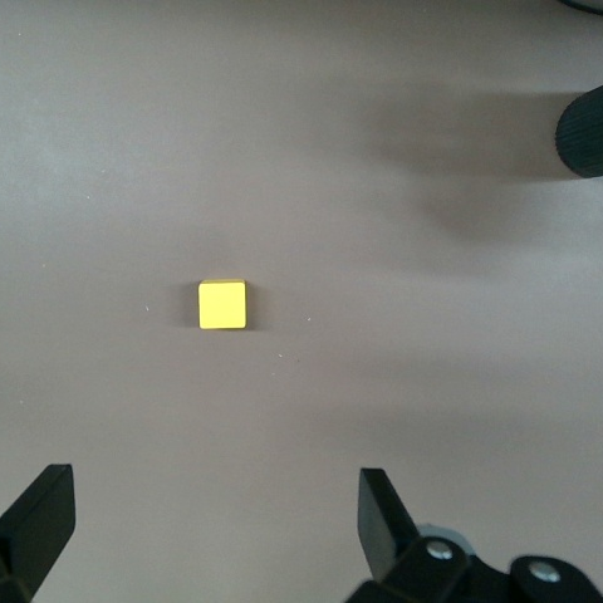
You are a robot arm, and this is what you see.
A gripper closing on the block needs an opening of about 50 millimetres.
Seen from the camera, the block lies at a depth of 525 millimetres.
